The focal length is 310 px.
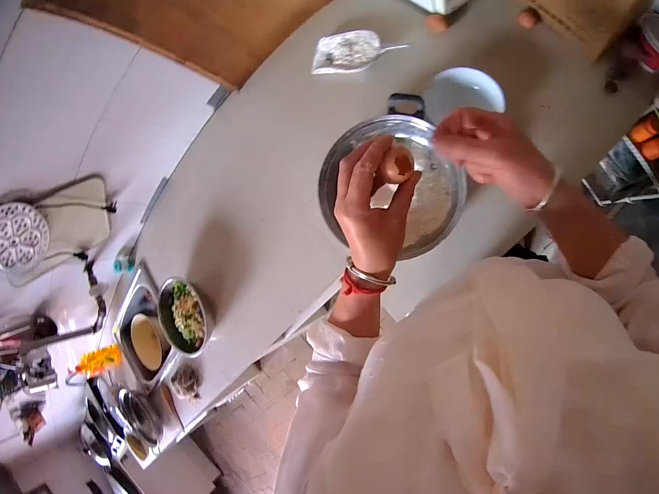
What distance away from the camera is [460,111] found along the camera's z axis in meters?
0.268

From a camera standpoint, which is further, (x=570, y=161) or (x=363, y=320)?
(x=570, y=161)

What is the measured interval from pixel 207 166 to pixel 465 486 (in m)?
0.905

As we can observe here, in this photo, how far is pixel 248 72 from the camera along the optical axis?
72.9 cm

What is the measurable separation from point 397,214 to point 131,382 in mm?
1383

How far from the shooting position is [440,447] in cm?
16.3

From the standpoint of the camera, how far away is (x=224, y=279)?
2.749 feet

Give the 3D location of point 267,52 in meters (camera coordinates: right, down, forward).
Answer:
(-0.184, -0.518, 0.706)

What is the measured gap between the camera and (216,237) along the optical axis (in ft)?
2.748

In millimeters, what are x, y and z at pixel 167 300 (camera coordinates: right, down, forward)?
(-492, 150, 836)

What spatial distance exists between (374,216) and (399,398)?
0.559 feet

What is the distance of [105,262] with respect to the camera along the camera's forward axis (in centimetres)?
89.5

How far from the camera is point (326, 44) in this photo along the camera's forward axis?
646 millimetres

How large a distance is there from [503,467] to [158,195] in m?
1.068

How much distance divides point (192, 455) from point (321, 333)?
2356mm

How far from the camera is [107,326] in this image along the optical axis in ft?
3.917

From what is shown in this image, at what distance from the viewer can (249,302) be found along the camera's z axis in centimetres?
80.8

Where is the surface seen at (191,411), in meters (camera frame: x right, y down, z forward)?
(-0.516, 0.564, 0.918)

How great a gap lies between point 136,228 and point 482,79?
1.081 m
